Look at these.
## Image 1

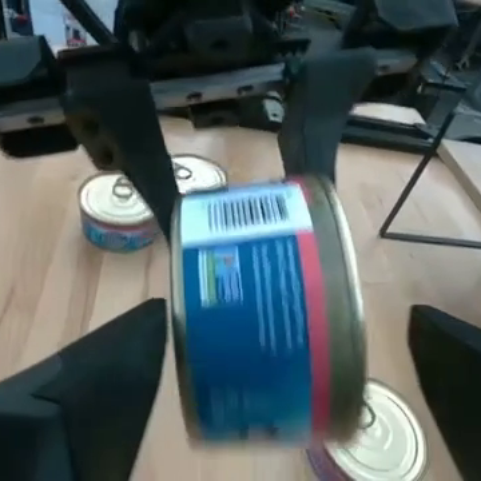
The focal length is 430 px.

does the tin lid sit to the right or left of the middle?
left
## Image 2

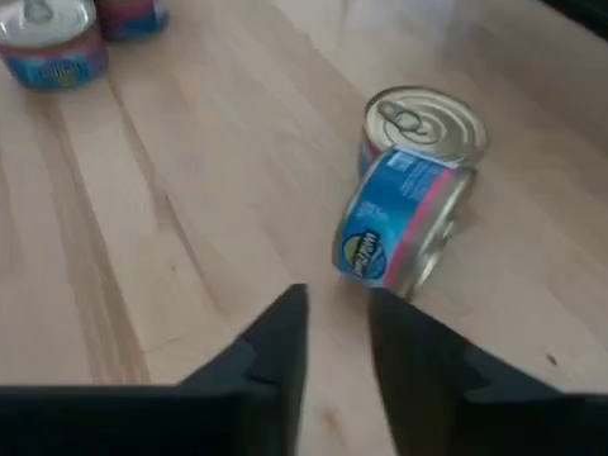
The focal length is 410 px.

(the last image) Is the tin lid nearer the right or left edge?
right
